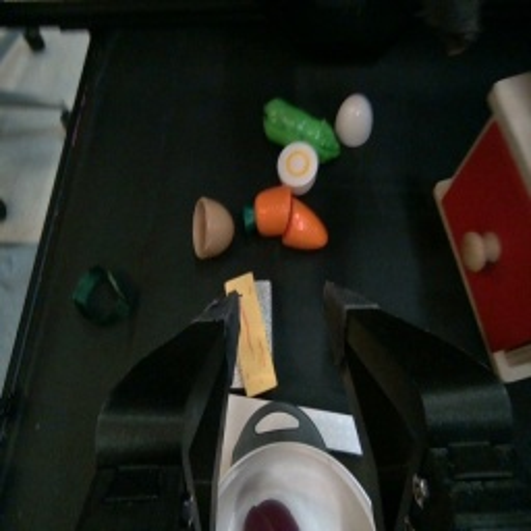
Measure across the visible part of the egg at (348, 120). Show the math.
Actual size ≈ 3.7 cm
Edges: (334, 120), (372, 120)
Size in pixels = 372 − 334 = 38 px
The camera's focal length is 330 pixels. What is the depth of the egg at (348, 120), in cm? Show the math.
Distance from the camera = focal length × actual size ÷ size in pixels = 330 × 3.7 ÷ 38 = 32.1 cm
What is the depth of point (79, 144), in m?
0.37
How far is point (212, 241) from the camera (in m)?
0.29
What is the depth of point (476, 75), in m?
0.36
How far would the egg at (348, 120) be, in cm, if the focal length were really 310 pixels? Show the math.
Distance from the camera = focal length × actual size ÷ size in pixels = 310 × 3.7 ÷ 38 = 30.2 cm
